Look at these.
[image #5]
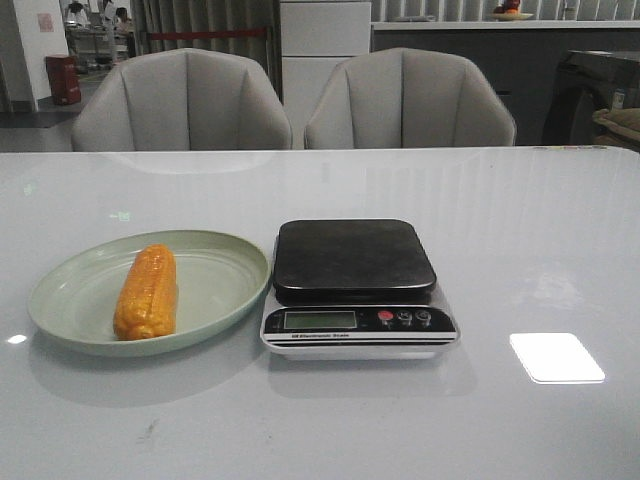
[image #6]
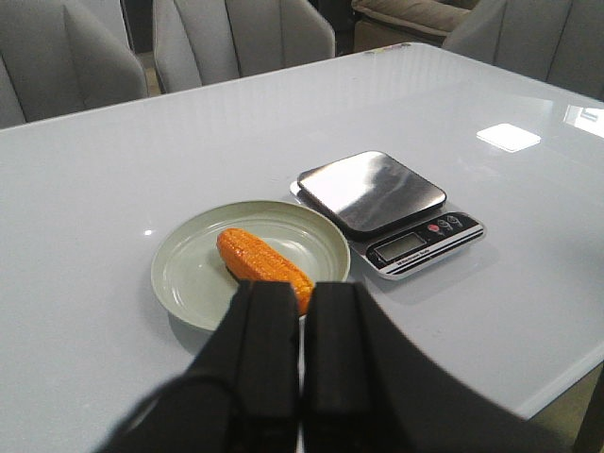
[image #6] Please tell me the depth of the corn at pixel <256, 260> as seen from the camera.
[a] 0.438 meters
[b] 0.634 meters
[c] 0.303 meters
a
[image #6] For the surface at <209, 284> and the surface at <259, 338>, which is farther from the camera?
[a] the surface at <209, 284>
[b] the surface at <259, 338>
a
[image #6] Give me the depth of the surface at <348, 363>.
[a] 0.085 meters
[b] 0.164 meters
a
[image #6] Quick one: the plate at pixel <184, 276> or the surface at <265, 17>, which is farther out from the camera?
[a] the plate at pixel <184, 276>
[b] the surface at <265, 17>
b
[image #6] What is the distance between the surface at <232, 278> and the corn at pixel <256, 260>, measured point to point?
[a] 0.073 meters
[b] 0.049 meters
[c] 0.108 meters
b
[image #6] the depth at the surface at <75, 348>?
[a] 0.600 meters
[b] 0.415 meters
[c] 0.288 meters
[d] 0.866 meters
b
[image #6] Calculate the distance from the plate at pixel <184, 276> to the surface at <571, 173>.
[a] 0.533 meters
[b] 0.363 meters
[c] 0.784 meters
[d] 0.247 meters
a
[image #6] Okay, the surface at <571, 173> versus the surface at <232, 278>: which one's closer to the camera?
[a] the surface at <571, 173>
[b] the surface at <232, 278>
b
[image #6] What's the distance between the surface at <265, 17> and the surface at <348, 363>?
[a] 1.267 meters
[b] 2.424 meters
a
